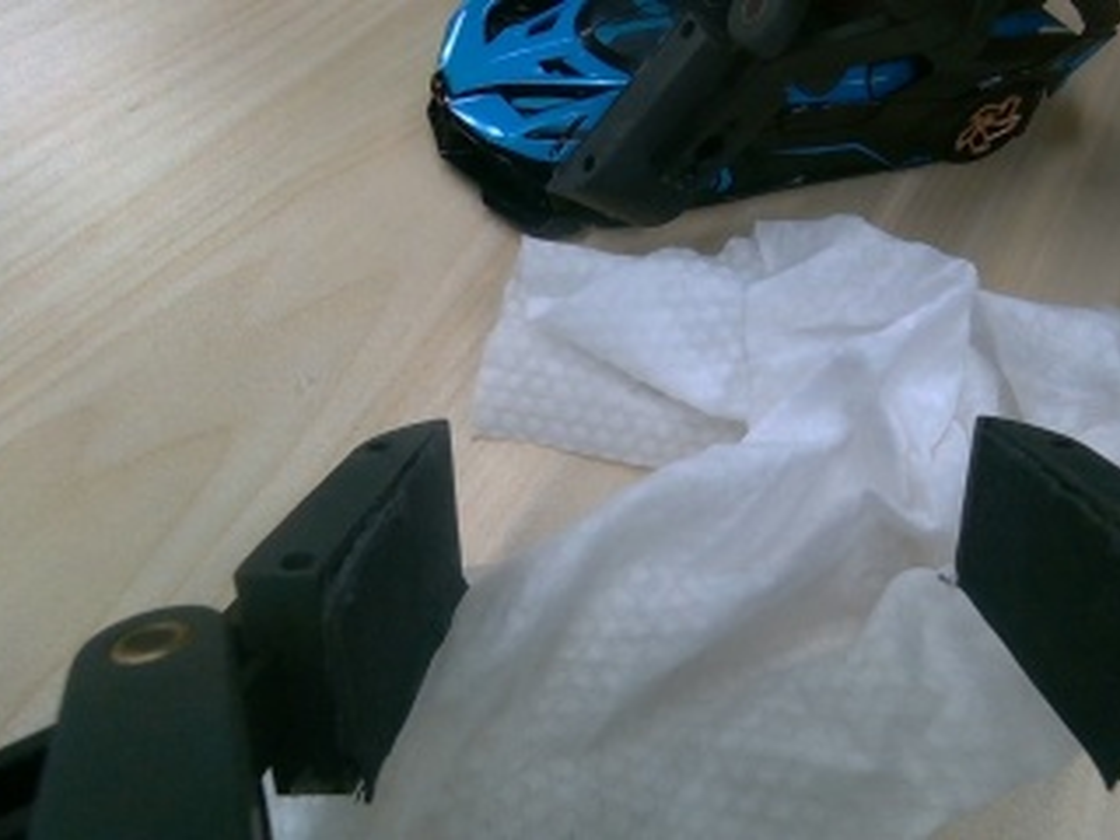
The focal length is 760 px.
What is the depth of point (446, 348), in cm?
14.4
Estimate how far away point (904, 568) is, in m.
0.109
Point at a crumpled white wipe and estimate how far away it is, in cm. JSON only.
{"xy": [771, 421], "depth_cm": 11.6}
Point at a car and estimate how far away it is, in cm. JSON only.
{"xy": [530, 47], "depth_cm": 15.7}
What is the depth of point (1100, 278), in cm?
17.2
